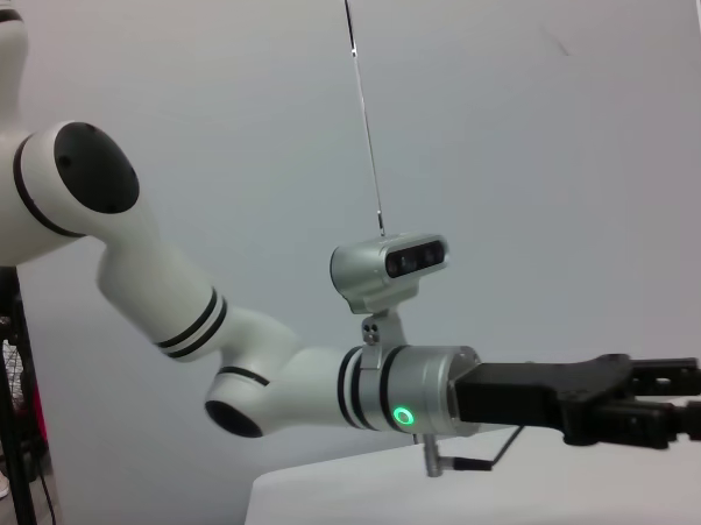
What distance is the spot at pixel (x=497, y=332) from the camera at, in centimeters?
87.8 cm

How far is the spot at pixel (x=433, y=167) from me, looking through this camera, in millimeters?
855 mm

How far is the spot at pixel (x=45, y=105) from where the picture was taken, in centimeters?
84.6 cm

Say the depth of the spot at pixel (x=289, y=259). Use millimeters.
866 mm

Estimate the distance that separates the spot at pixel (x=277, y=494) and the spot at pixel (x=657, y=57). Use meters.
0.674 m

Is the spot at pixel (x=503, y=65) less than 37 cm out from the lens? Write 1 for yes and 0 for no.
0

